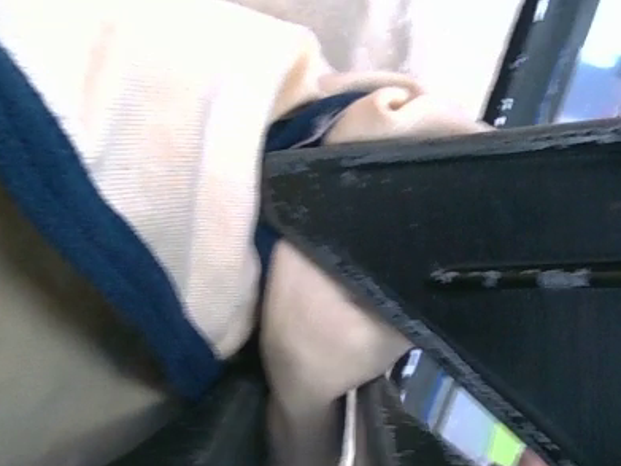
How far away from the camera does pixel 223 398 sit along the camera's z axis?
0.122 metres

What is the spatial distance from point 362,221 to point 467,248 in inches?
0.70

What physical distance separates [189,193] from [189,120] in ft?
0.034

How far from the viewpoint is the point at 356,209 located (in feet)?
0.375

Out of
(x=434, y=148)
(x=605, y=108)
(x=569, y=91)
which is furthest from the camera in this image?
(x=605, y=108)

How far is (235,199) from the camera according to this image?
0.355ft

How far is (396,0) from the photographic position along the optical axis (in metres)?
0.166

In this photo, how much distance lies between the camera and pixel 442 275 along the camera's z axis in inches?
4.39

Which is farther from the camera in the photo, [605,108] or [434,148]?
[605,108]

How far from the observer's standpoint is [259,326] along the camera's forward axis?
12.4 centimetres

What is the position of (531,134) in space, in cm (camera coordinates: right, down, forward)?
(3.4, -1.5, 10.4)

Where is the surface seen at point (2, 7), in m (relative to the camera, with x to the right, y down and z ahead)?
(-0.032, -0.023, 0.073)

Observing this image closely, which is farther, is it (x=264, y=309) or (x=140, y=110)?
(x=264, y=309)

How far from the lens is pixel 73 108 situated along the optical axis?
0.082m

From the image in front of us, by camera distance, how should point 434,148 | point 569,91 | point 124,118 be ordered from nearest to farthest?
point 124,118, point 434,148, point 569,91

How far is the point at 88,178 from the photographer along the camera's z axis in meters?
0.085

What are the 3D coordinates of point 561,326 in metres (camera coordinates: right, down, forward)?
(0.040, 0.015, 0.107)

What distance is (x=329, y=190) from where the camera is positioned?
0.375 ft

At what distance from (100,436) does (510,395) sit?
2.67 inches

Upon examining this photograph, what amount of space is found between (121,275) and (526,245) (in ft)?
0.202

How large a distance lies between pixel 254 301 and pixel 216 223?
0.019 meters

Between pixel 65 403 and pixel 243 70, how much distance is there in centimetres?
5.7

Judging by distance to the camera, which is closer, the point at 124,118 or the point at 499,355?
the point at 124,118
